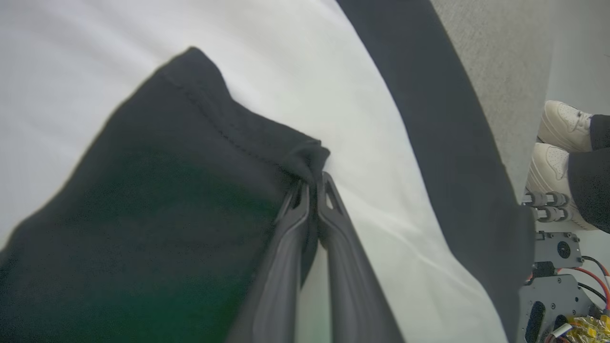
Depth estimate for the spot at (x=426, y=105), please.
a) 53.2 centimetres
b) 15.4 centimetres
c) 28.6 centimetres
b
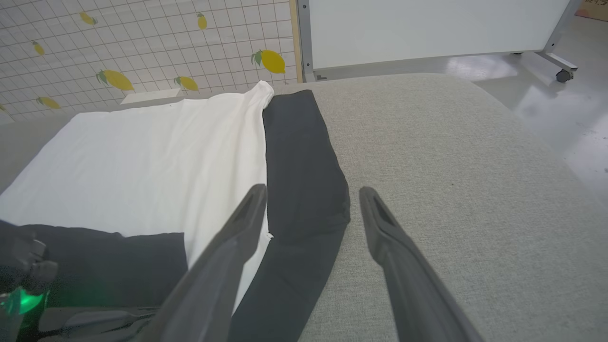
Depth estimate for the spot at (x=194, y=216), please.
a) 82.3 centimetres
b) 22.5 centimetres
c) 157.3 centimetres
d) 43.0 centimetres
b
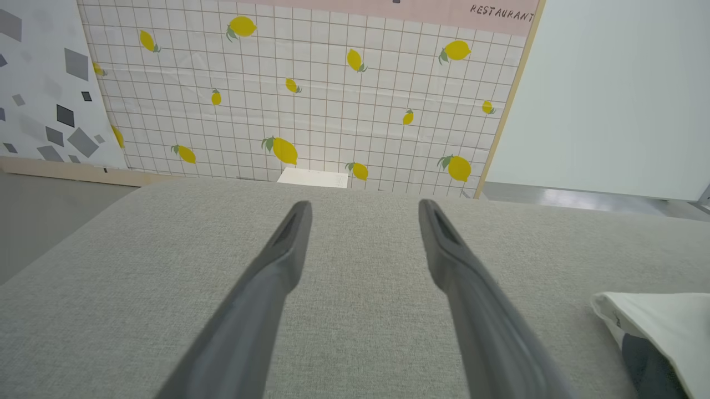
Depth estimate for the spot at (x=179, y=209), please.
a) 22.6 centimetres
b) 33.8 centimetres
b
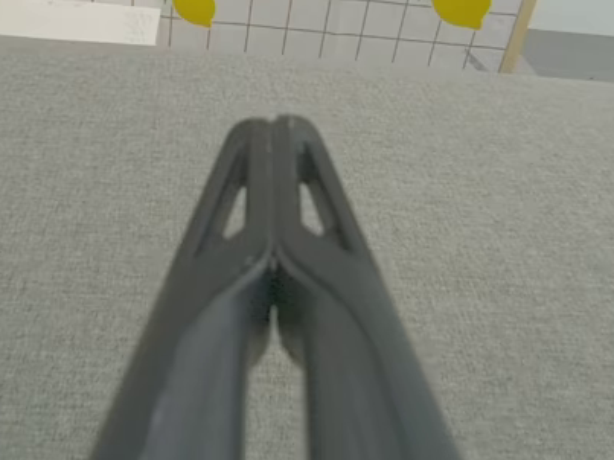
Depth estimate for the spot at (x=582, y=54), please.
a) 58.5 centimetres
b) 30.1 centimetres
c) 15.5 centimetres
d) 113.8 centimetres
d
